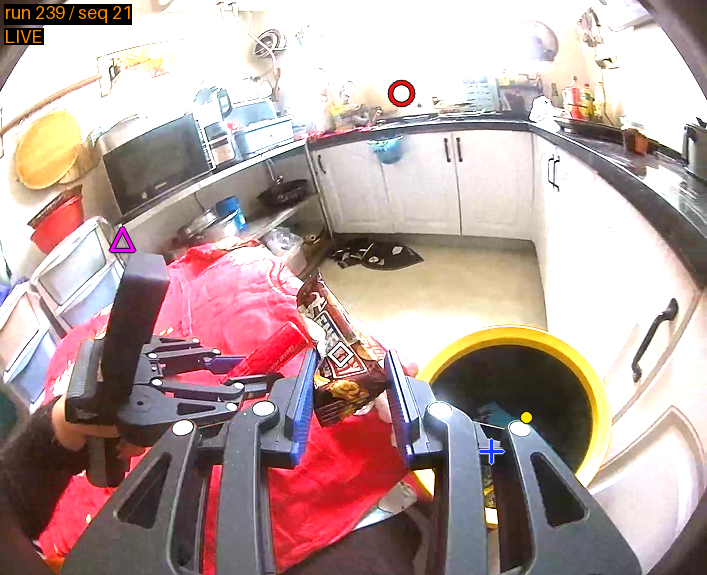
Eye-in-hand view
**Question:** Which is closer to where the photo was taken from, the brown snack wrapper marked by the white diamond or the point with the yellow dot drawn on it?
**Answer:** brown snack wrapper marked by the white diamond

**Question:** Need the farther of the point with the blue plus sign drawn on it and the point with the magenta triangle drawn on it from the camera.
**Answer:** point with the magenta triangle drawn on it

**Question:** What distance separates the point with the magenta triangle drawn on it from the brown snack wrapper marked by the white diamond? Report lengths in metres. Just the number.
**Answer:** 0.998

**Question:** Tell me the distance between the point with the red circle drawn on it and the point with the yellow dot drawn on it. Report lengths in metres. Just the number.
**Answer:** 1.969

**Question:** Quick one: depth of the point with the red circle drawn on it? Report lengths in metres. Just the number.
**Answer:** 1.510

